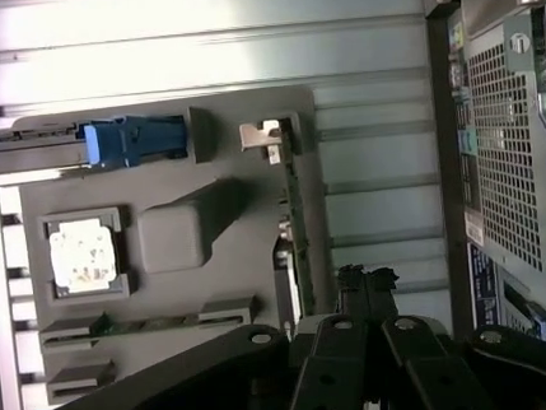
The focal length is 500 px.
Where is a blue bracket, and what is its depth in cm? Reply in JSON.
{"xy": [119, 143], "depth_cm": 21.2}
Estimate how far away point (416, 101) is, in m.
0.368
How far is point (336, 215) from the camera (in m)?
0.370
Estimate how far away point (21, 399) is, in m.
0.372
